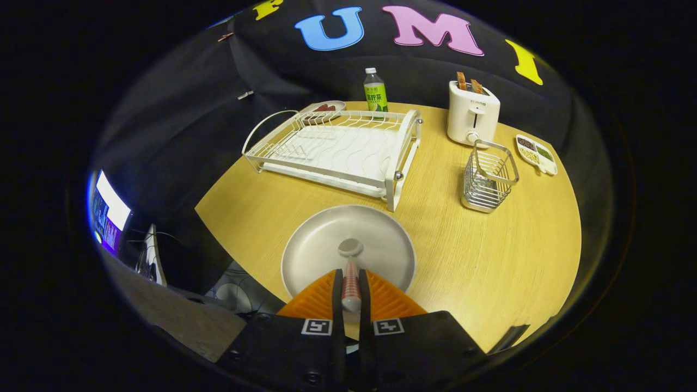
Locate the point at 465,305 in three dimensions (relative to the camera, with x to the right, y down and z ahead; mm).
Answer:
(152, 158, 166)

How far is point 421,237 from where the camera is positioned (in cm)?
25.4

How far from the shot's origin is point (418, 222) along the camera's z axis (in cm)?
27.1

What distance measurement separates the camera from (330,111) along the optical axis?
1.481 ft

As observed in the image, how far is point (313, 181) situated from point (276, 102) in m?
0.88

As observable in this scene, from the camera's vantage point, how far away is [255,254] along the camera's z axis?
295mm

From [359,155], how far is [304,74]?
69.9 centimetres

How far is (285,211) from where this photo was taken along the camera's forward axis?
0.35 m

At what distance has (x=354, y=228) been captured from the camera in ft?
0.91

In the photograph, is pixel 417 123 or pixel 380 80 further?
pixel 380 80

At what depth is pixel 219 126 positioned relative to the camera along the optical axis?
657 millimetres

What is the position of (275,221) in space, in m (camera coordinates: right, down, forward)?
(-0.157, 0.043, 0.335)

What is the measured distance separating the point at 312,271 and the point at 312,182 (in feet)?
0.73

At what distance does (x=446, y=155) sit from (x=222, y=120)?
1.03 meters

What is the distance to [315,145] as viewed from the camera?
1.510 feet

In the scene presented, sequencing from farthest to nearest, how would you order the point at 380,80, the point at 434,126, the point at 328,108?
1. the point at 328,108
2. the point at 434,126
3. the point at 380,80

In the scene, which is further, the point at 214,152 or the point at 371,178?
the point at 214,152

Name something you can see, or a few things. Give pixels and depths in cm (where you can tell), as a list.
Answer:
- plate [316, 245]: 26.8 cm
- spoon [350, 273]
